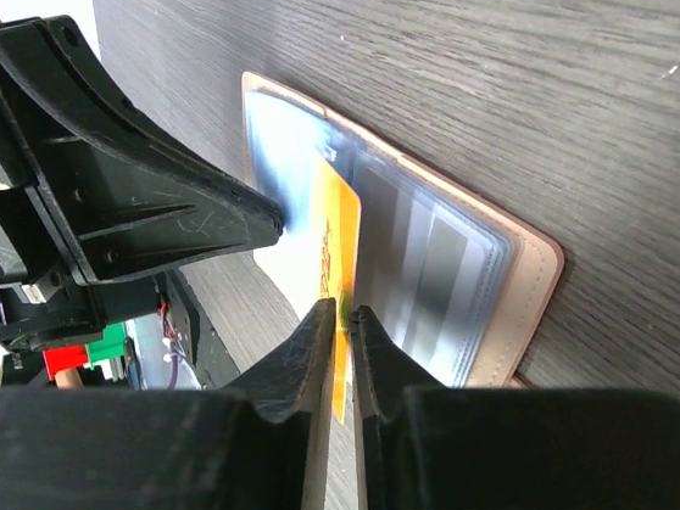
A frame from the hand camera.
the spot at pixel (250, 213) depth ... 201 mm
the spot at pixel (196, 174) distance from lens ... 196 mm
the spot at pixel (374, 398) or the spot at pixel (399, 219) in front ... the spot at pixel (374, 398)
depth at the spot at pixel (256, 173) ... 231 mm
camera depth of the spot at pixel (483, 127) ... 119 mm
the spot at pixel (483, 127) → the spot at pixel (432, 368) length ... 75 mm
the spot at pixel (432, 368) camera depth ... 150 mm
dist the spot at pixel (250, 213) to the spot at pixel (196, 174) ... 27 mm
